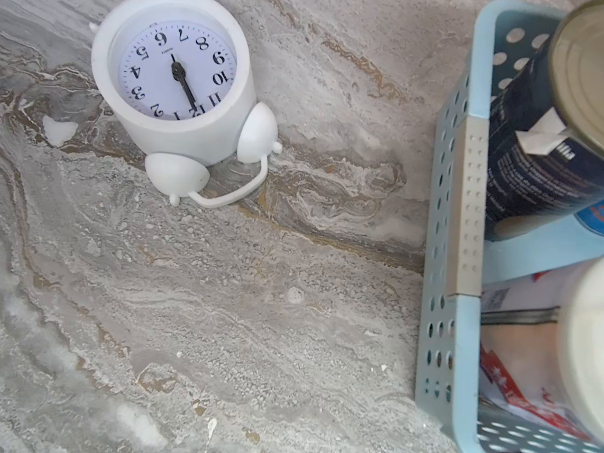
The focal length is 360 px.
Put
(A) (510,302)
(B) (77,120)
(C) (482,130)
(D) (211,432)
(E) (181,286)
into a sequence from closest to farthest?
(A) (510,302) → (C) (482,130) → (D) (211,432) → (E) (181,286) → (B) (77,120)

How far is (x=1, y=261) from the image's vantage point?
22.3cm

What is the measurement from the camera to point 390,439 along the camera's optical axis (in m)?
0.204

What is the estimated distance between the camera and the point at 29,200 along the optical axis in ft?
0.764

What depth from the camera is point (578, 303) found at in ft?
0.356

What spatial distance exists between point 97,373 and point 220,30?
200 mm

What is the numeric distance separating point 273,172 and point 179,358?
0.405 ft

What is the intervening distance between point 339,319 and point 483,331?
90mm

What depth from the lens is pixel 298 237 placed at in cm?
23.4

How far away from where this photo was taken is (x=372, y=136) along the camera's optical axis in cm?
25.4

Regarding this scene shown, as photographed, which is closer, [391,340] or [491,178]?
[491,178]

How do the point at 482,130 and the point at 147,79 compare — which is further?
the point at 147,79

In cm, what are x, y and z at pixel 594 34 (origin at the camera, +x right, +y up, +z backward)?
(12.2, 7.4, -14.9)

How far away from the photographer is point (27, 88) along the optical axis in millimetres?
252

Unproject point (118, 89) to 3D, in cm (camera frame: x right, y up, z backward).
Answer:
(-10.1, 6.9, -21.5)

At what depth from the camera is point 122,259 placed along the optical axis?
0.740 feet

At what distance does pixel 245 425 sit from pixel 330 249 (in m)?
0.111

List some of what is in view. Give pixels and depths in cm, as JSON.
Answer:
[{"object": "small white clock", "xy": [176, 81], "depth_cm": 22.6}]
